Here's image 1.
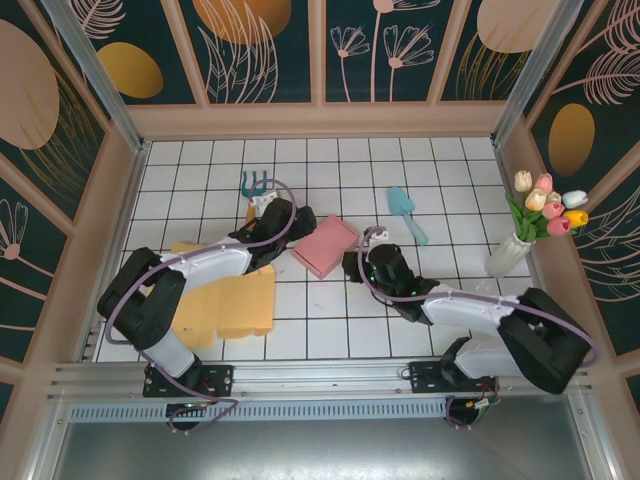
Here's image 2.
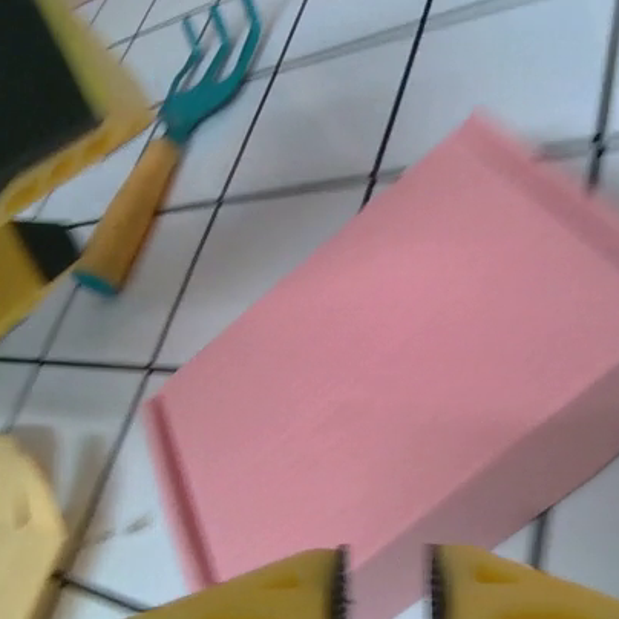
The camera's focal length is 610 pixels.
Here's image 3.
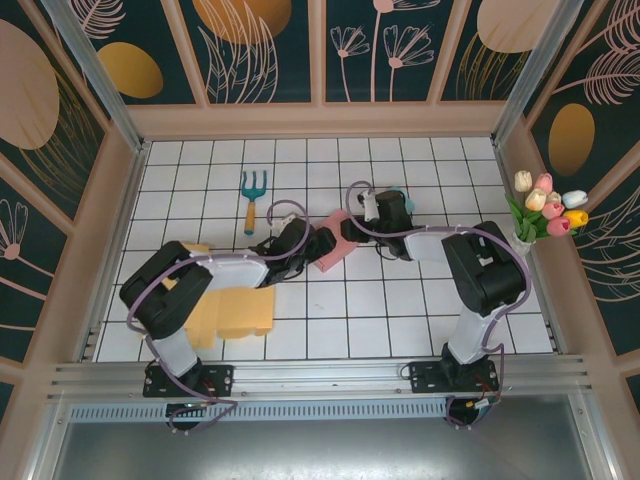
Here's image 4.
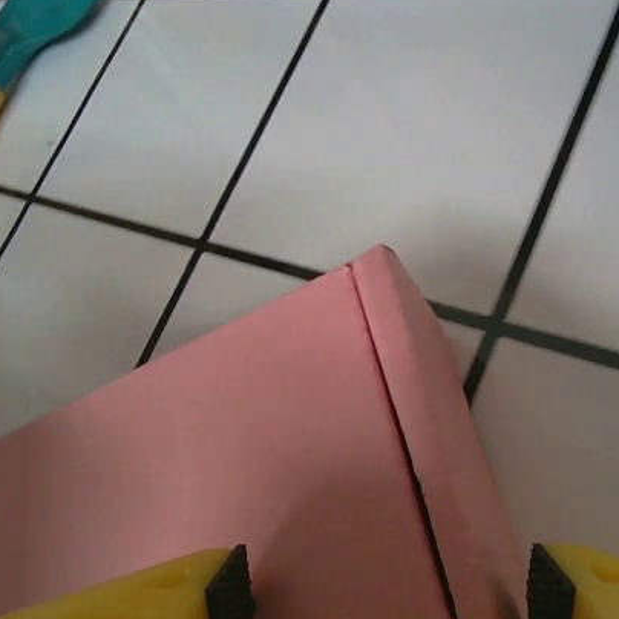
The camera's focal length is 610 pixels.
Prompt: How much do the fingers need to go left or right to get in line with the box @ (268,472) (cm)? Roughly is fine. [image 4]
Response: It's 2 centimetres left.

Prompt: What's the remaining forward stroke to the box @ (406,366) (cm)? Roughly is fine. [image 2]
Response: About 8 centimetres, forward only.

